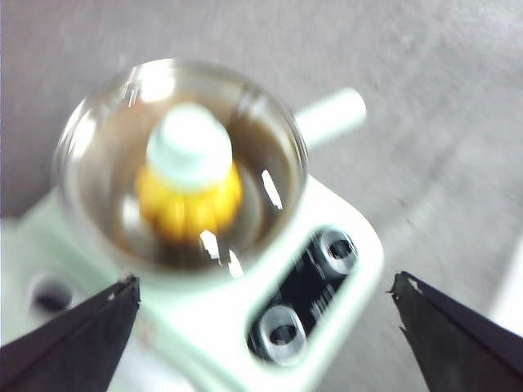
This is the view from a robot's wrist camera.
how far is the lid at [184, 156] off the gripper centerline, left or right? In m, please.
Left: 0.048 meters
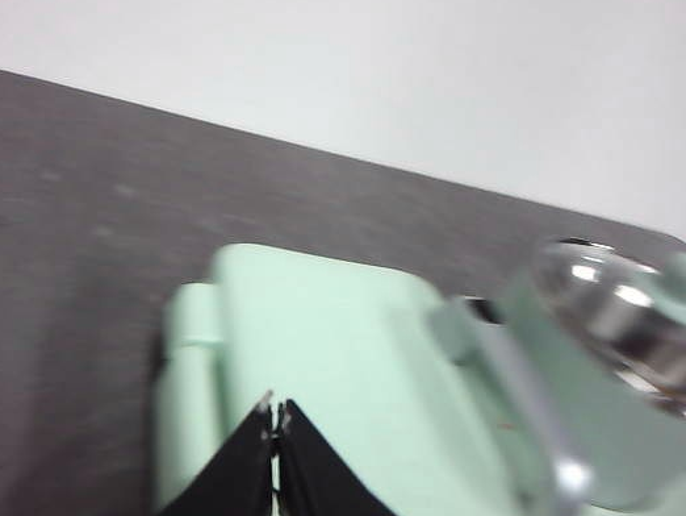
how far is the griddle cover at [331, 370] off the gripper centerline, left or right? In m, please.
Right: 0.029 meters
